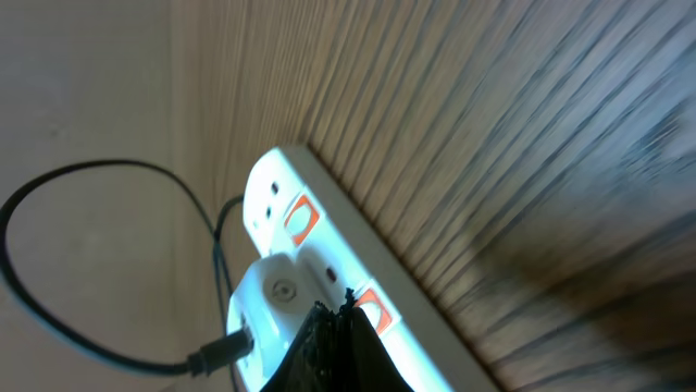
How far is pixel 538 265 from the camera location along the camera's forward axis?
0.10m

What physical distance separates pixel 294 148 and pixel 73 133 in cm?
34.5

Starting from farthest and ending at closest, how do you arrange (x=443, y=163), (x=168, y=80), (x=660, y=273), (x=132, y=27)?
(x=168, y=80) → (x=132, y=27) → (x=443, y=163) → (x=660, y=273)

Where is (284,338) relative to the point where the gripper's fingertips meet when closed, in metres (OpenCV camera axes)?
(-0.022, 0.017, 0.034)

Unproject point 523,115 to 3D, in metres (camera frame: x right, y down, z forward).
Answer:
(0.050, -0.022, 0.097)

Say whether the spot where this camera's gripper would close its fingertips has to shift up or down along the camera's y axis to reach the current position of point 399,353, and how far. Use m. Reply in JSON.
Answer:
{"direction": "down", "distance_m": 0.022}

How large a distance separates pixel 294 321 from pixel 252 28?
172mm

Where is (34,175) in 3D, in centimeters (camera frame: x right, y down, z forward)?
(-35.6, -2.1, 40.0)

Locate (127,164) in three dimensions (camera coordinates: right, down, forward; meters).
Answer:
(-0.280, -0.038, 0.451)

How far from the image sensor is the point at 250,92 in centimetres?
23.1

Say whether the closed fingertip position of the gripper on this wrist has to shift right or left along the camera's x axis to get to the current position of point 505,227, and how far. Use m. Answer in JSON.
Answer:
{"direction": "right", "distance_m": 0.050}

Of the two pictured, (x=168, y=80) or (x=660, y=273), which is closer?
(x=660, y=273)

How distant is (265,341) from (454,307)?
0.07 m

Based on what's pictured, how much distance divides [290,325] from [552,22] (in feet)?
0.41

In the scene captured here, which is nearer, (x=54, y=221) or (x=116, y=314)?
(x=54, y=221)

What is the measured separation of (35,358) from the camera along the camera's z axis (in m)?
0.66

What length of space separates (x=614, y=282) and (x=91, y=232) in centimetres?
60.1

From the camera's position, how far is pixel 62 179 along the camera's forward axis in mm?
420

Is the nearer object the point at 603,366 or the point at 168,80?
the point at 603,366

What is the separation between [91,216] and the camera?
0.48m

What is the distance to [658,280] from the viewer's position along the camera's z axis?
81mm

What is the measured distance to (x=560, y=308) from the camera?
0.10 meters

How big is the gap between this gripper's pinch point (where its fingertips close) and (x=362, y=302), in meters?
0.05

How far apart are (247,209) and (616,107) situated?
0.18 m

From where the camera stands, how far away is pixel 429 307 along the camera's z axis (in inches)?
5.39

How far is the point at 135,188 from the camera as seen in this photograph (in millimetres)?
486

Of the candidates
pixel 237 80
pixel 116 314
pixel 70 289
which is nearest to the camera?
pixel 237 80
